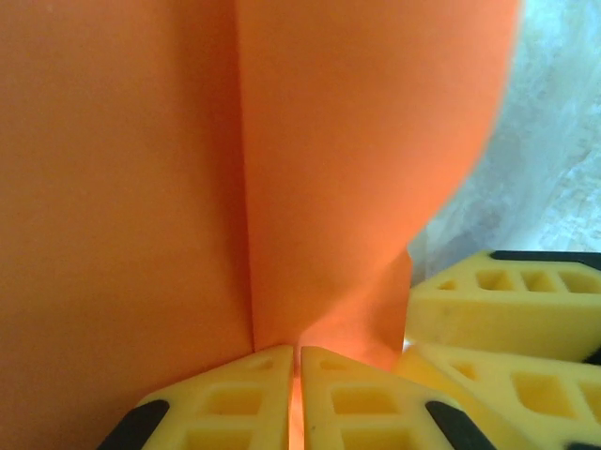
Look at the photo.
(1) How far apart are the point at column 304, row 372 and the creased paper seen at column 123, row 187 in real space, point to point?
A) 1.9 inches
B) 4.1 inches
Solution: A) 1.9 inches
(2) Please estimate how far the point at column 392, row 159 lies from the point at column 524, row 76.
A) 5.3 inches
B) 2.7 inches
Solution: B) 2.7 inches
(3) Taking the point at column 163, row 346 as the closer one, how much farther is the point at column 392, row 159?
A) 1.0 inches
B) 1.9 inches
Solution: A) 1.0 inches
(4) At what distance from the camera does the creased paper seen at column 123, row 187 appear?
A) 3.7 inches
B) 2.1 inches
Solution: B) 2.1 inches
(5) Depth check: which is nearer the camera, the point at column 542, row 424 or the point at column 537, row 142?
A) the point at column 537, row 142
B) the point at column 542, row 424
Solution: B) the point at column 542, row 424
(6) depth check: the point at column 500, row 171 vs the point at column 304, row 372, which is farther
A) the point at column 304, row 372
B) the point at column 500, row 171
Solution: B) the point at column 500, row 171
